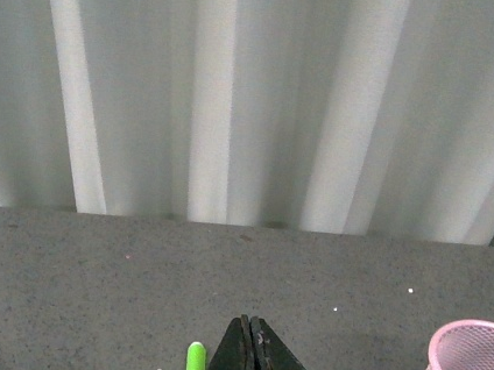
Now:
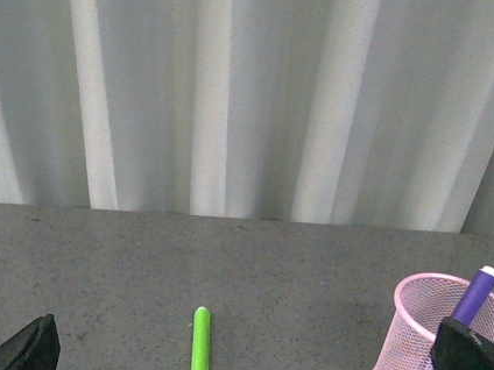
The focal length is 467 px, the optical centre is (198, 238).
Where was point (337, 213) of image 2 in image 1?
[352, 221]
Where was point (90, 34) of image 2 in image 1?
[70, 15]
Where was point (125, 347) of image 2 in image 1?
out of view
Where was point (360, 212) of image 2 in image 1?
[378, 220]
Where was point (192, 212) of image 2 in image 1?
[190, 217]
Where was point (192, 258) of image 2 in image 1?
[188, 276]
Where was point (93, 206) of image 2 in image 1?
[79, 209]
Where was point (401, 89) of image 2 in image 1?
[432, 83]
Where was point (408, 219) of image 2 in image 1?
[432, 228]
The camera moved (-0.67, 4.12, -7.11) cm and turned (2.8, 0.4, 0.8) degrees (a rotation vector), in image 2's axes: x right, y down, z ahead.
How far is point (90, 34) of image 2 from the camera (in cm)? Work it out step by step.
Match in image 1: (70, 15)
Lens distortion: small
With the camera's turn undone = (70, 15) rotated by (-2.8, -0.4, -0.8) degrees = (66, 44)
Disparity in x = 66 - 90 = -24 px
Pixels from centre = 66 - 198 = -132 px
Depth = (focal length × move right - pixels from centre × move ahead) / disparity = (467 × (-0.67) - (-132) × (-7.11)) / (-24) = (-312.89 - 938.52) / (-24) = -1251.41 / (-24) = 52.1 cm
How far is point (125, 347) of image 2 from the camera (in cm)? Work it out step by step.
Match in image 1: out of view, so can't triangulate
Depth by eye ≈ 44.1 cm
